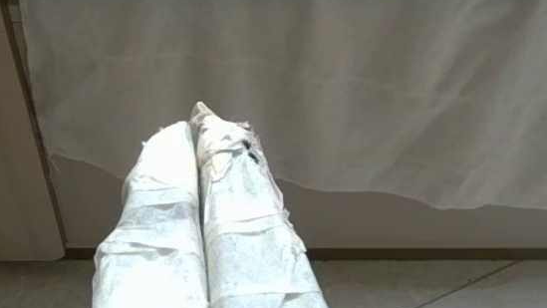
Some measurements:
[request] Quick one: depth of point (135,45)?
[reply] 0.422 m.
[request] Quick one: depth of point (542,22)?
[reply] 0.456 m.
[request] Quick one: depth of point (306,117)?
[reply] 0.503 m.
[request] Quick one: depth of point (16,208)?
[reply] 0.569 m.
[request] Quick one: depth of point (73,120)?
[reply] 0.472 m.
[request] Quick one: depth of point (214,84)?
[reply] 0.465 m.
